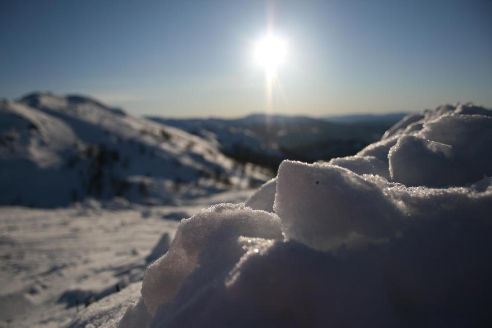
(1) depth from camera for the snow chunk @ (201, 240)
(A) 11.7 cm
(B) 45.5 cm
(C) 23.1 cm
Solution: B
